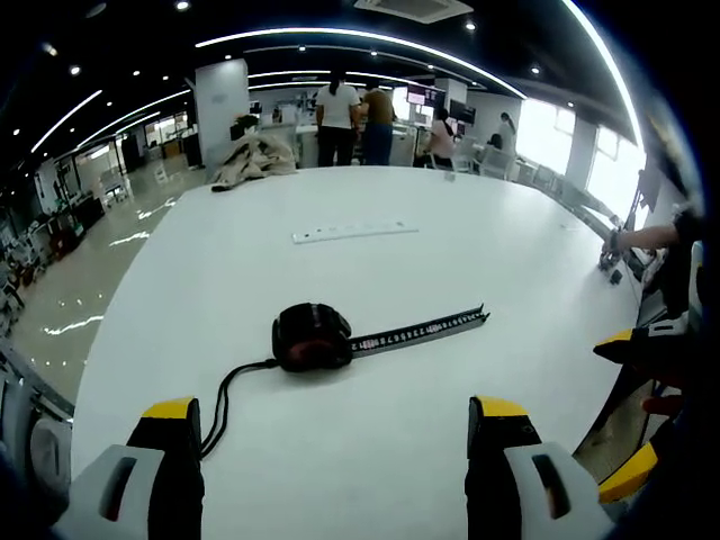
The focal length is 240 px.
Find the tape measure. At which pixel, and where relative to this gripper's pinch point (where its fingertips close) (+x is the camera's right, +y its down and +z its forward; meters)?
(311,334), offset (-0.037, -0.010, 0.116)

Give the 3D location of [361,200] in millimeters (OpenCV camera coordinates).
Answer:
(50, -252, 678)

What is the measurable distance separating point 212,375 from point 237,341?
0.063 meters

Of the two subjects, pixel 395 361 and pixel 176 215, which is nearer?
pixel 395 361

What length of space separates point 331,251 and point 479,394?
1.197 feet

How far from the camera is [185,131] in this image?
3.897 meters

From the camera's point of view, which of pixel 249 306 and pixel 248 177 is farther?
pixel 248 177

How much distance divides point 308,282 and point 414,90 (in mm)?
3902

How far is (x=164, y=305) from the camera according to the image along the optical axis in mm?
343

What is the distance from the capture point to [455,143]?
251.5 cm

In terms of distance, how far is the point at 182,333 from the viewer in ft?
1.000

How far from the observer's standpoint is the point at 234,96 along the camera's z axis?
355.2 centimetres

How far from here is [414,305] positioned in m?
0.369

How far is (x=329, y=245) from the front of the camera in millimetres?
486

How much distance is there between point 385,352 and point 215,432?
9.42 inches

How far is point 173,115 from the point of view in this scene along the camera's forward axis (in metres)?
3.491

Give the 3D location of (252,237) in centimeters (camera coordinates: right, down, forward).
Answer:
(-21.0, -10.8, 50.6)

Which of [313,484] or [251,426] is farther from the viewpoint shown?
[251,426]
